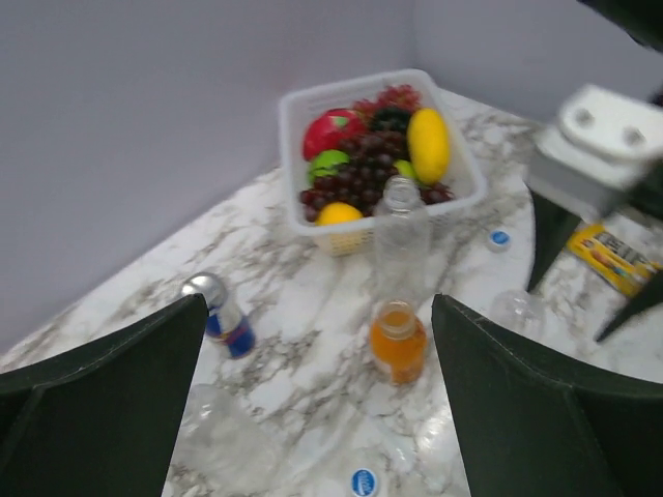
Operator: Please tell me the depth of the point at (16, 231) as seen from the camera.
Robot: 53.2 cm.
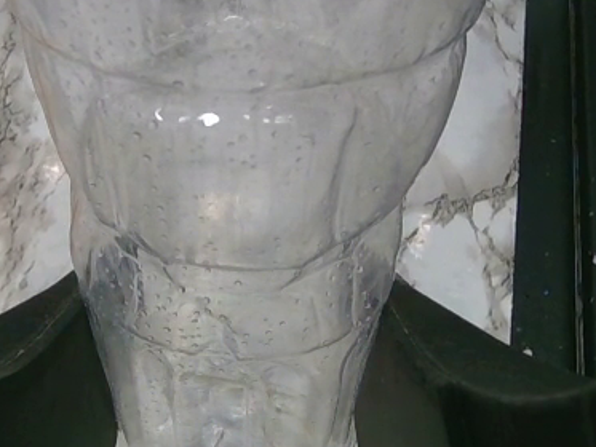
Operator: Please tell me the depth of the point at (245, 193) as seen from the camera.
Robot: 6.9 cm.
